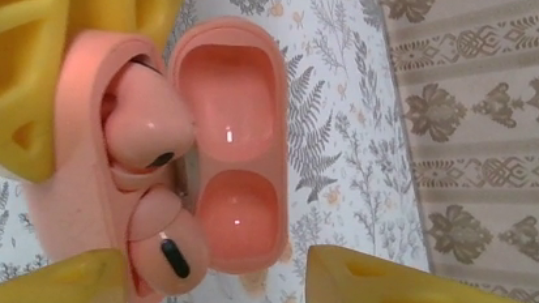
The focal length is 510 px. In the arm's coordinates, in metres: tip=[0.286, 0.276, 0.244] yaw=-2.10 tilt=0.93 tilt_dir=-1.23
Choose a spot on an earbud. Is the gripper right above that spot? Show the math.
Earbud: pixel (167, 240)
Going straight down, the gripper lands at: (200, 268)
Error right in the picture ~ -0.007 m
Error up in the picture ~ 0.006 m
Picture right, in the arm's axes = (cos(yaw), sin(yaw)) = (cos(-2.10), sin(-2.10)) = (-0.505, -0.863)
Picture up, in the arm's axes = (-sin(yaw), cos(yaw)) = (0.863, -0.505)
Move = error right * picture right + error up * picture up = -0.007 * (-0.505, -0.863) + 0.006 * (0.863, -0.505) = (0.009, 0.003) m
New position = tip + move = (0.286, 0.276) + (0.009, 0.003) = (0.295, 0.279) m
Distance to move = sqrt(0.009**2 + 0.003**2) = 0.009 m
Lined up (within 0.02 m)? 0.009 < 0.02, so yes
